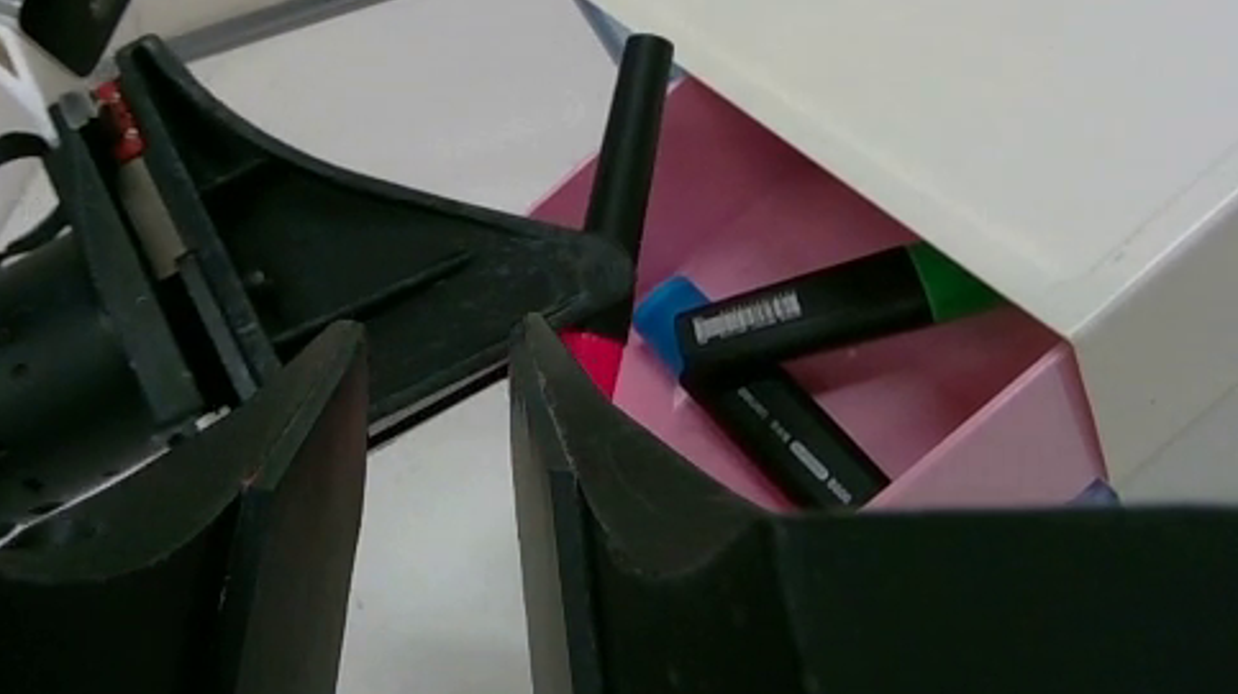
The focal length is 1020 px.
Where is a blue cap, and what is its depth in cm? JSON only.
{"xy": [677, 295], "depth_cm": 34.1}
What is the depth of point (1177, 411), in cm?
24.1
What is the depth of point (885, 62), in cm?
27.1
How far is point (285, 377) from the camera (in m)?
0.116
